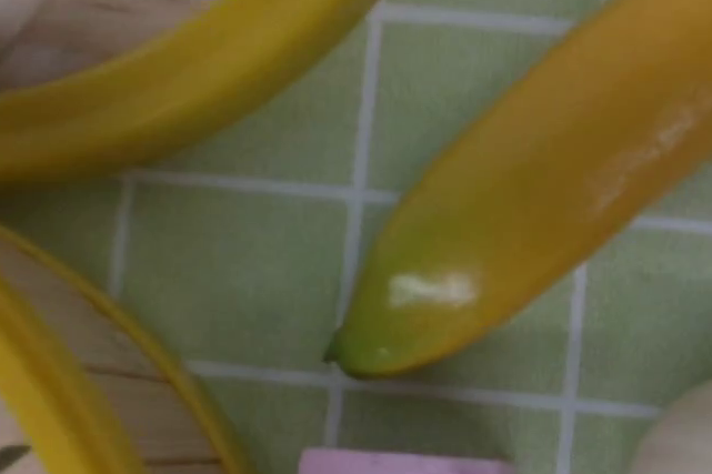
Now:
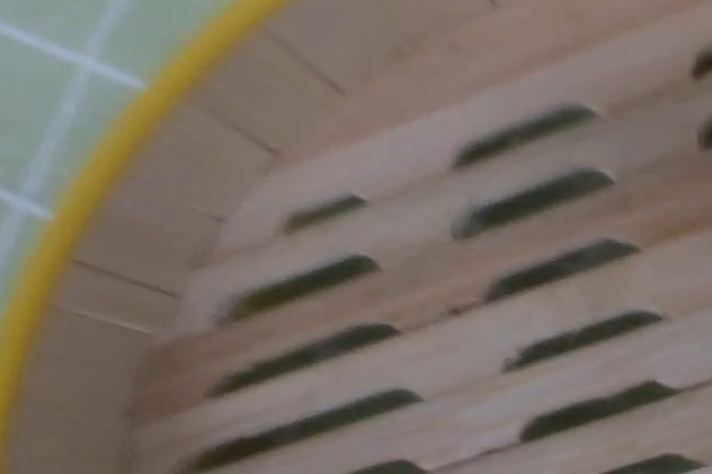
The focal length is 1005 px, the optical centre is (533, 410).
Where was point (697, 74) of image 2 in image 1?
out of view
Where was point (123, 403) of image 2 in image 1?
out of view
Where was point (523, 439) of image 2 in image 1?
out of view
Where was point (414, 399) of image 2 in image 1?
out of view
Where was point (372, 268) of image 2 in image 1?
out of view
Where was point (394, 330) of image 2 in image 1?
out of view
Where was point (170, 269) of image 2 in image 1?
out of view
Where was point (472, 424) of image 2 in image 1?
out of view
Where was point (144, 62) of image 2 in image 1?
out of view
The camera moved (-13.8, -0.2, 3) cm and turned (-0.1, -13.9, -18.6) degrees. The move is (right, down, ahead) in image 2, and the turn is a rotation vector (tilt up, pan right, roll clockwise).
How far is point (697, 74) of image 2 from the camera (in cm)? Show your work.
In image 1: out of view, so can't triangulate
Estimated depth ≈ 19.1 cm
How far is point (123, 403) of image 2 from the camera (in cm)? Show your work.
In image 1: out of view, so can't triangulate
Estimated depth ≈ 20.0 cm
